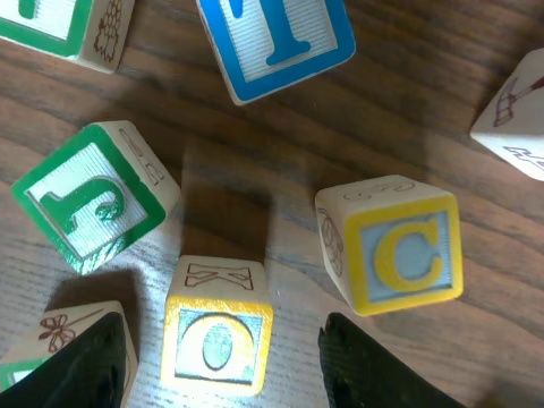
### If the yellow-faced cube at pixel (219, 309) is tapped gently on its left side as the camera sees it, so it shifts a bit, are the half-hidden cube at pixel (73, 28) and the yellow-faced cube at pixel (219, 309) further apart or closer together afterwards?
further apart

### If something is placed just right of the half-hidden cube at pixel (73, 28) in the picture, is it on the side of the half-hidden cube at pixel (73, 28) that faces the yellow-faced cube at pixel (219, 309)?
yes

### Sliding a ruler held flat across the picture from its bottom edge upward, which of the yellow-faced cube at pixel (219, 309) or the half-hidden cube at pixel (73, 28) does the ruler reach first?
the yellow-faced cube

